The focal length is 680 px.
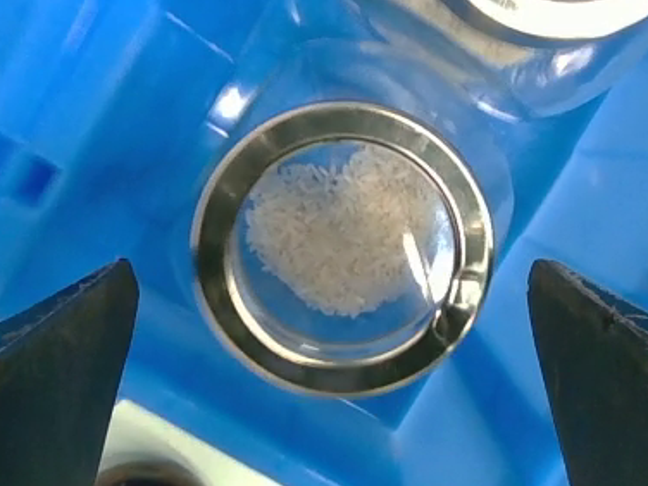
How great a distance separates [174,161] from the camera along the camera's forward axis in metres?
0.241

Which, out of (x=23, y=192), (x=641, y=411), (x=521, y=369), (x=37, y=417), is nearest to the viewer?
(x=641, y=411)

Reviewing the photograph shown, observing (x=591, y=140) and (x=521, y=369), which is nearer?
(x=521, y=369)

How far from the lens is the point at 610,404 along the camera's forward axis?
0.327 feet

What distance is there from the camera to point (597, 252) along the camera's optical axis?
0.635 feet

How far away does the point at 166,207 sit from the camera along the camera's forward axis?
25.1cm

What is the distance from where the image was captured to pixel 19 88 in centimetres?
14.1

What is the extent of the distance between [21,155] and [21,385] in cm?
5.9

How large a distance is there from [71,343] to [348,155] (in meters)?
0.068

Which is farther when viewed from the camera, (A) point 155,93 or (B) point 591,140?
(B) point 591,140

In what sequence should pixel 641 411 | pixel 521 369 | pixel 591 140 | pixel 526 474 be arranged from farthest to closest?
pixel 591 140, pixel 521 369, pixel 526 474, pixel 641 411

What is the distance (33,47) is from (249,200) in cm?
5.6

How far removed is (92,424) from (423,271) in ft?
0.246

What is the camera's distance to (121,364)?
5.76 inches

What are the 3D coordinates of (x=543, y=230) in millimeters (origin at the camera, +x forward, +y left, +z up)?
(238, -78, 5)

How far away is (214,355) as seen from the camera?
0.240 m

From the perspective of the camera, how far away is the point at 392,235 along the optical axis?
0.497 ft

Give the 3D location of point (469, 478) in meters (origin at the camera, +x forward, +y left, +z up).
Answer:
(0.194, -0.041, -0.067)

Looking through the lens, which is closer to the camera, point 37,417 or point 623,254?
point 37,417

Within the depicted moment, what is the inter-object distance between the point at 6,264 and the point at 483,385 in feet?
0.477

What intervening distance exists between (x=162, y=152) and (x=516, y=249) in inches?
5.22

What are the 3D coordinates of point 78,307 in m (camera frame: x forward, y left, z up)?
(0.126, 0.045, -0.012)

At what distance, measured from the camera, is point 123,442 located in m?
0.271
